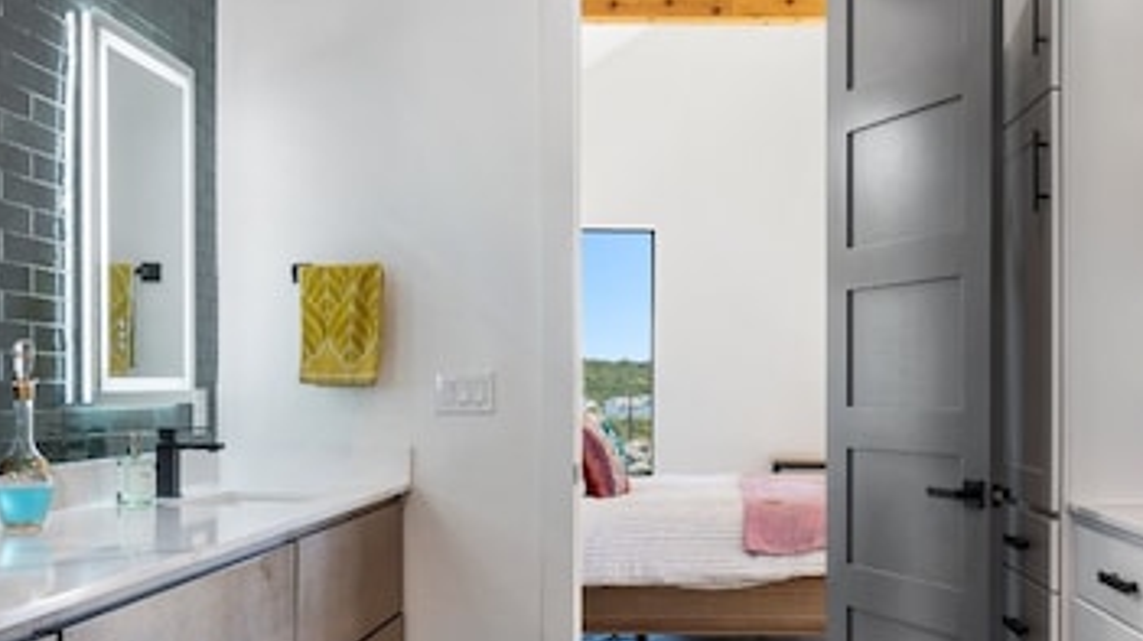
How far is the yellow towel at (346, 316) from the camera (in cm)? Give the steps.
Opposite edges: (340, 262), (340, 387)
True span ≈ 34.8 cm
Apparent span = 387 - 262 = 125 px
Focal length ≈ 1010 px
Depth = focal length * true span / apparent span = 1010 * 34.8 / 125 = 281.2 cm
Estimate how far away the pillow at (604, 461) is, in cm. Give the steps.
Opposite edges: (590, 412), (600, 498)
True span ≈ 37.3 cm
Apparent span = sqrt((600 - 590)^2 + (498 - 412)^2) = 87 px
Depth = focal length * true span / apparent span = 1010 * 37.3 / 87 = 433.0 cm
